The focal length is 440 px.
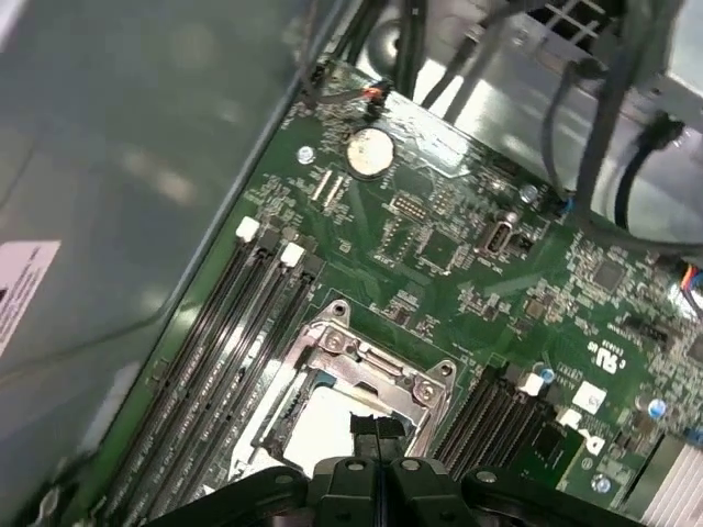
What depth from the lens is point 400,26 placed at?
0.664 ft

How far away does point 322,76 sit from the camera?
19.1 centimetres

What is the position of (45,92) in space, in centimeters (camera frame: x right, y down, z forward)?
(-4.8, -2.8, 6.7)

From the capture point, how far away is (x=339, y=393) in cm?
19.3

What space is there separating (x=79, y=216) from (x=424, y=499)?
0.096 meters

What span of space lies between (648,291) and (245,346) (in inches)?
7.47

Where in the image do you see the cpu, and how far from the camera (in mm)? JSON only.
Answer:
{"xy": [317, 430], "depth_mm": 193}

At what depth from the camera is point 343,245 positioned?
0.646ft

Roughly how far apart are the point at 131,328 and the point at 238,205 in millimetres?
68

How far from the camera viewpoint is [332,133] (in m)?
0.194

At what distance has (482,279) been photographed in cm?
20.0

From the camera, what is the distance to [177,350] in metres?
0.195

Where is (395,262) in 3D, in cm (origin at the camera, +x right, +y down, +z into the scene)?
(2.1, -0.3, 19.8)

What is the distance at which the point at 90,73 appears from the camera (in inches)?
2.91

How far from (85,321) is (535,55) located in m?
0.220

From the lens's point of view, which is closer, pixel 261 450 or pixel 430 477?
pixel 430 477

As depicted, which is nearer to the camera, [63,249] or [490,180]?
[63,249]
